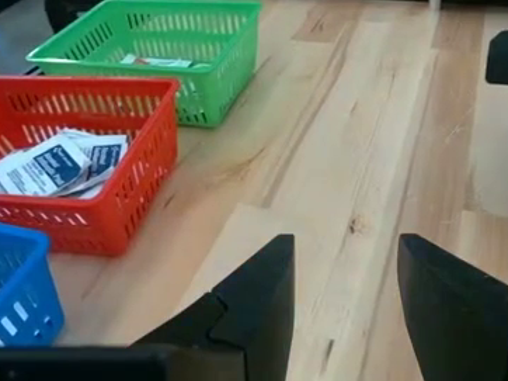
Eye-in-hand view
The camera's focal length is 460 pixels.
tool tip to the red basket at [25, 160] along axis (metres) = 0.185
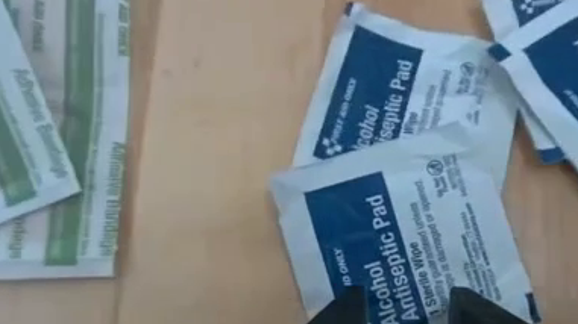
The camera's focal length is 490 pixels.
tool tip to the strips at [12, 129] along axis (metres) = 0.022
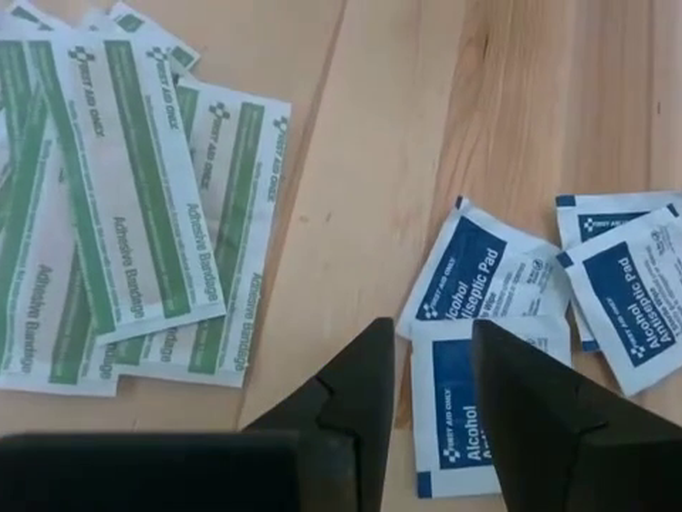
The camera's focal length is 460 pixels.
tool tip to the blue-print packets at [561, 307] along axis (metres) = 0.038
